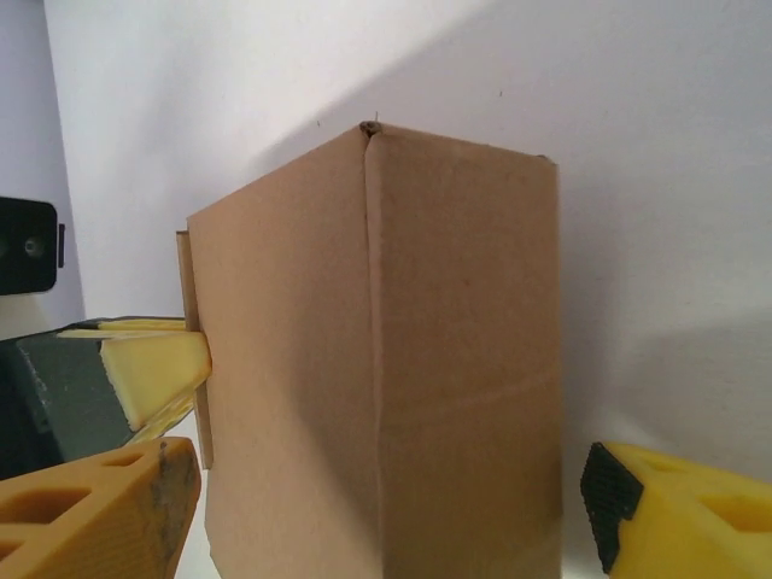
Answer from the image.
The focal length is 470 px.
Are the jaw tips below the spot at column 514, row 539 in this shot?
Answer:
no
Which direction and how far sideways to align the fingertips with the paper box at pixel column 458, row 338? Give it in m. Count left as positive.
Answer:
-0.010
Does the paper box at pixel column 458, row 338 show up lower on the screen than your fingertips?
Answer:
no
